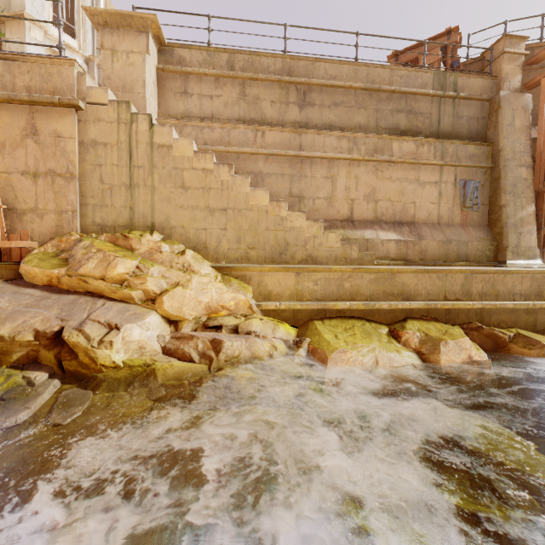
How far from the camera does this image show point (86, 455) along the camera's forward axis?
7.96 ft

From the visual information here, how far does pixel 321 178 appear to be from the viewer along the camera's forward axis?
7.85 meters

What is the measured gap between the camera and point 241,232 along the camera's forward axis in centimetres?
507

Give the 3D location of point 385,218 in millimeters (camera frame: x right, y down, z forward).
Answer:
(3371, -1615, 8141)

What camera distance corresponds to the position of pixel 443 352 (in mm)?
4703

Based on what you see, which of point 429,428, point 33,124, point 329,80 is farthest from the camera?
point 329,80

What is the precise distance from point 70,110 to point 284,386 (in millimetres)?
5629

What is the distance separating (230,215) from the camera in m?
5.03

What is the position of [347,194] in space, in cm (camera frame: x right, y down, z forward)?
(220, -228, 797)

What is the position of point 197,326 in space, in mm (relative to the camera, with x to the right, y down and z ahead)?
(-1205, 874, 4406)

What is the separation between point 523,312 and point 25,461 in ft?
26.5

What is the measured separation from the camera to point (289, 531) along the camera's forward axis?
1.91 metres

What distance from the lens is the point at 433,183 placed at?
27.1 ft

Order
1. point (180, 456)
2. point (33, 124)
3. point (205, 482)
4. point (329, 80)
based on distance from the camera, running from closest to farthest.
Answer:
point (205, 482) → point (180, 456) → point (33, 124) → point (329, 80)

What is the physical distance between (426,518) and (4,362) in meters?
4.69

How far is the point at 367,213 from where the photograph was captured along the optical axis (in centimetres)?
806

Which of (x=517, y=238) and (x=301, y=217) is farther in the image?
(x=517, y=238)

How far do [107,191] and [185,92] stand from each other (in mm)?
4478

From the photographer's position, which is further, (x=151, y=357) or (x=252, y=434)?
(x=151, y=357)

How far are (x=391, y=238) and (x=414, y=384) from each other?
4.51 m

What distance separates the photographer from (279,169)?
770 centimetres

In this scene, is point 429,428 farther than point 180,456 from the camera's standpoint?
Yes

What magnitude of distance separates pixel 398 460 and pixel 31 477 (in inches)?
134
